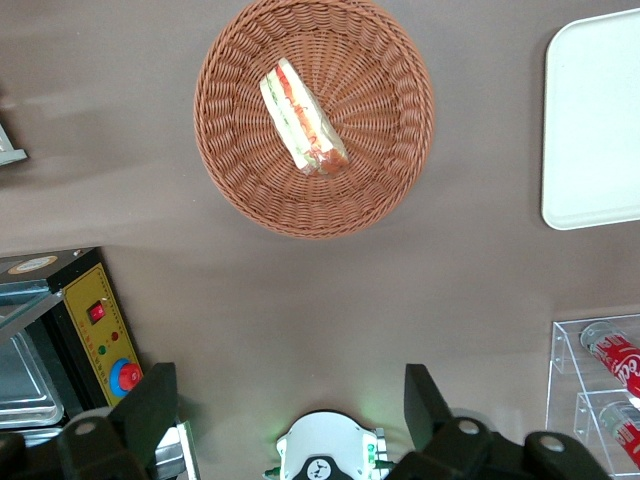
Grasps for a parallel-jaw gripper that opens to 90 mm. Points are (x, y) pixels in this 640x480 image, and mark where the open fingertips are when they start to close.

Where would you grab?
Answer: [[277, 150], [330, 113]]

